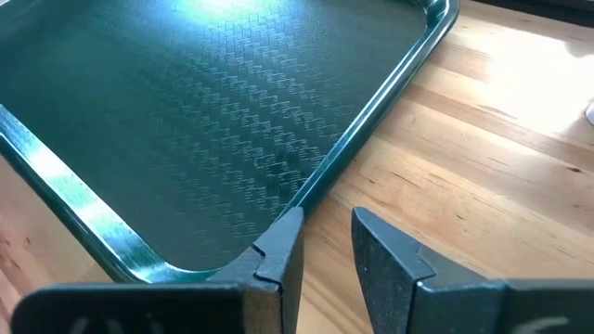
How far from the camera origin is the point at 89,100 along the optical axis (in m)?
0.279

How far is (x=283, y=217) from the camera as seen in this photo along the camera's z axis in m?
0.095

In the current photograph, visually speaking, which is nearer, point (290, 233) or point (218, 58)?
point (290, 233)

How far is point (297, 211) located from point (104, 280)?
16.5 cm

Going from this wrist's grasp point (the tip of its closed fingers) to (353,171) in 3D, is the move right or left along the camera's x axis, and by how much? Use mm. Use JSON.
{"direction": "right", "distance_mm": 24}

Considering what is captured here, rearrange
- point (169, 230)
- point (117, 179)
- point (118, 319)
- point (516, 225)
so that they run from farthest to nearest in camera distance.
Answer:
1. point (117, 179)
2. point (169, 230)
3. point (516, 225)
4. point (118, 319)

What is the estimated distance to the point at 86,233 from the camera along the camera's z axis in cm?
18.6

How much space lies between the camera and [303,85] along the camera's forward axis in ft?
0.840

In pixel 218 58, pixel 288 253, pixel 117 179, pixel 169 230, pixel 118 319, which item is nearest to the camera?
pixel 118 319

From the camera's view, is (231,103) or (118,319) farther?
(231,103)

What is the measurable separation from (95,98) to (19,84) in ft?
0.314

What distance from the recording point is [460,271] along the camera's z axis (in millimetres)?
63

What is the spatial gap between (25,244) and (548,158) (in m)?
0.363

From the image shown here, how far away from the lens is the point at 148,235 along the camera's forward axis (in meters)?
0.203

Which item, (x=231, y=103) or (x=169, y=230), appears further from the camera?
(x=231, y=103)

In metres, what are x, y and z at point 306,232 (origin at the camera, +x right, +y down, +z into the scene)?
(0.002, 0.040, 0.192)

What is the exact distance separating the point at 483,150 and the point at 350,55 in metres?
0.135

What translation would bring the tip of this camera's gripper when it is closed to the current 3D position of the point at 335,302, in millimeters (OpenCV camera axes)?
(8, 57, 60)

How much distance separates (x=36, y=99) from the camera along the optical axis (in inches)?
11.33

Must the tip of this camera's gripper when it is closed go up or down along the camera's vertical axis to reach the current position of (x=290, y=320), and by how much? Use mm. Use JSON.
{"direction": "down", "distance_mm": 18}

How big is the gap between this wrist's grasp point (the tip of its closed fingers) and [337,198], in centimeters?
9.3

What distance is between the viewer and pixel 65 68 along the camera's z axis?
30.9cm

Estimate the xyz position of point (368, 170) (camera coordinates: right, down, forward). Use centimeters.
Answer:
(4.6, 0.1, 20.9)

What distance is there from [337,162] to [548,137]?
14.7 cm

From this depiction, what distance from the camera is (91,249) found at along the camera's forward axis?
0.594 ft

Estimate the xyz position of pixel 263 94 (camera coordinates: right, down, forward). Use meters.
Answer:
(-0.034, -0.063, 0.257)

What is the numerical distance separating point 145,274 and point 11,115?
0.761 ft
